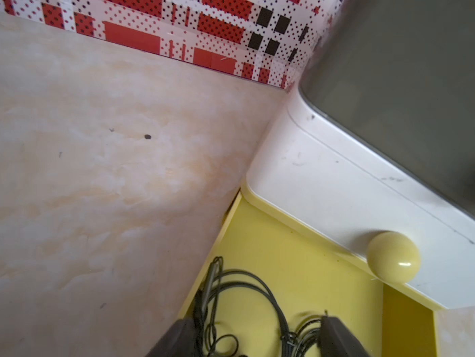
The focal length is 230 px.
The side of the gripper that the pulled-out mustard yellow bottom drawer at pixel (314,282) is on is the right.
The side of the gripper that the yellow knob at pixel (393,252) is on is the right.
The picture puts the yellow knob at pixel (393,252) at a depth of 13.1 centimetres.
